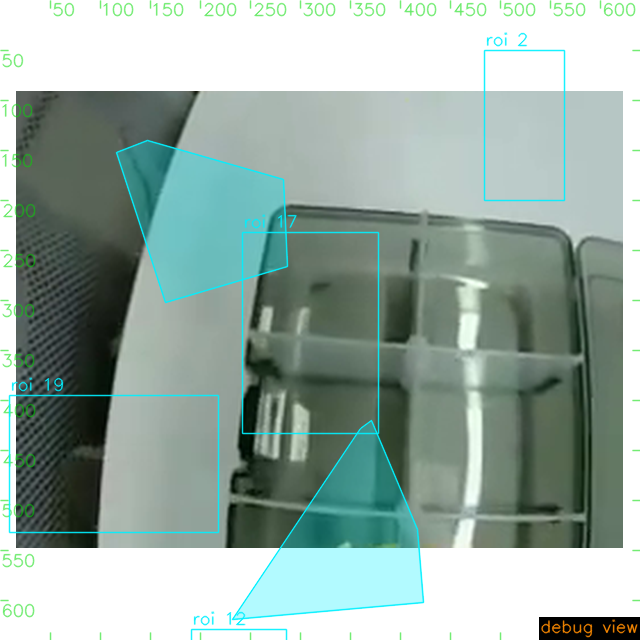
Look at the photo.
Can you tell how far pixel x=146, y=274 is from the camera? Approximately 9.2 inches
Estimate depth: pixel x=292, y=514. Approximately 7.3 inches
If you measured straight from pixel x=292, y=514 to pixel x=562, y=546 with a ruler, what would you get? Approximately 4.2 inches
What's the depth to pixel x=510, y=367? Approximately 6.3 inches
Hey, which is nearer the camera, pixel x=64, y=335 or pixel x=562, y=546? Pixel x=562, y=546
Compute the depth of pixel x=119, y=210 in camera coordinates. Approximately 10.1 inches
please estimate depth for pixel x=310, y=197 Approximately 9.3 inches
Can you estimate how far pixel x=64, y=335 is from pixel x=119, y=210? Approximately 3.0 inches
